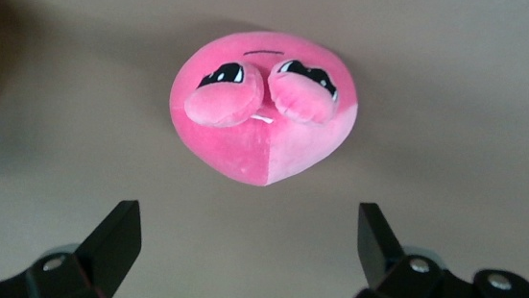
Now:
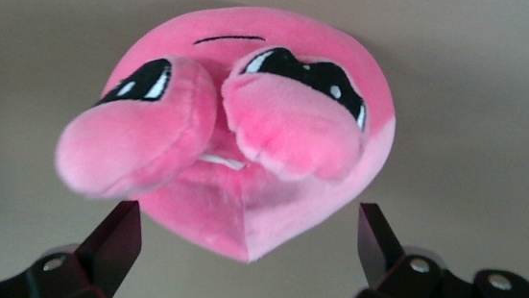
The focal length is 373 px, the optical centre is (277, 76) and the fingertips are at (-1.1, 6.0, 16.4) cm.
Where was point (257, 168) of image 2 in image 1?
[279, 122]
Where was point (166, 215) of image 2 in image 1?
[218, 154]
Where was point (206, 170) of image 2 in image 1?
[250, 124]
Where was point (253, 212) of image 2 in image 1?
[275, 148]
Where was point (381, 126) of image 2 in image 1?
[347, 107]
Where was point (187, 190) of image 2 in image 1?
[236, 137]
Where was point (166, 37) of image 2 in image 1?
[225, 49]
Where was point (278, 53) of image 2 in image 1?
[295, 63]
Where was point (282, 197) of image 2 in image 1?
[291, 141]
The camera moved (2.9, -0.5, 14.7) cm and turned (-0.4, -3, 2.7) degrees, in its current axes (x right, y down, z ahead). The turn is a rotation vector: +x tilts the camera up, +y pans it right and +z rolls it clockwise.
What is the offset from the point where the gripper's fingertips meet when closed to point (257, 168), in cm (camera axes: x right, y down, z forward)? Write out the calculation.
In image 1: (279, 122)
Lens distortion: small
Without the rotation = (279, 122) rotated by (0.4, 3, -2.7) degrees = (301, 119)
Disparity in y = 119 - 168 = -49 px
Pixels from centre = 119 - 76 = 43 px
Depth = (focal length * move down - pixels from centre * move ahead) / disparity = (373 * (-0.5) - 43 * 14.7) / (-49) = (-186.5 - 632.1) / (-49) = -818.6 / (-49) = 16.7 cm
Right of the camera = (x - centre x) * depth / focal length = (257 - 277) * 16.7 / 373 = -0.9 cm
Down from the camera = (y - centre y) * depth / focal length = (168 - 76) * 16.7 / 373 = 4.1 cm
From the fingertips = (right, down, depth) - fingertips = (-0.9, 4.1, 16.7) - (-1.1, 6.0, 16.4) = (0.2, -1.9, 0.3) cm
Between the fingers? maybe
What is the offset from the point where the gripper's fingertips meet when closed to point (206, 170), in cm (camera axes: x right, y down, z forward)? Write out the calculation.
In image 1: (250, 124)
Lens distortion: small
Without the rotation = (250, 124) rotated by (0.4, 3, -2.7) degrees = (272, 122)
Disparity in x = 272 - 206 = 66 px
Pixels from centre = 272 - 277 = -5 px
Depth = (focal length * move right - pixels from centre * move ahead) / disparity = (373 * 2.9 - (-5) * 14.7) / 66 = (1081.7 - (-73.5)) / 66 = 1155.2 / 66 = 17.5 cm
Right of the camera = (x - centre x) * depth / focal length = (206 - 277) * 17.5 / 373 = -3.3 cm
Down from the camera = (y - centre y) * depth / focal length = (170 - 76) * 17.5 / 373 = 4.4 cm
From the fingertips = (right, down, depth) - fingertips = (-3.3, 4.4, 17.5) - (-1.1, 6.0, 16.4) = (-2.2, -1.6, 1.1) cm
Between the fingers? maybe
